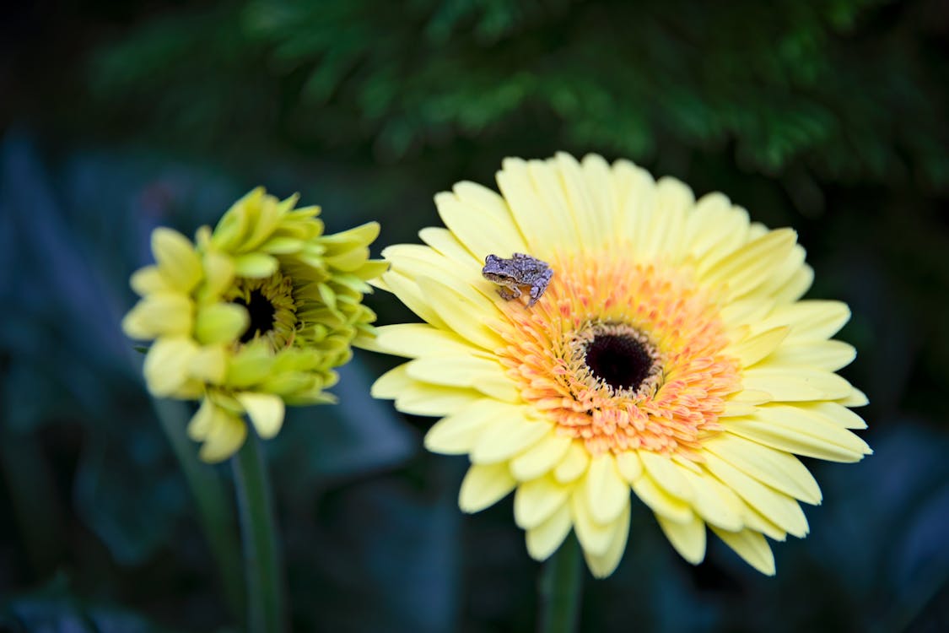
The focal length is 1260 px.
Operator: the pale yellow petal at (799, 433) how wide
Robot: 0.009 m
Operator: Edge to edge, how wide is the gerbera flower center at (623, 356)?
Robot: 0.051 m
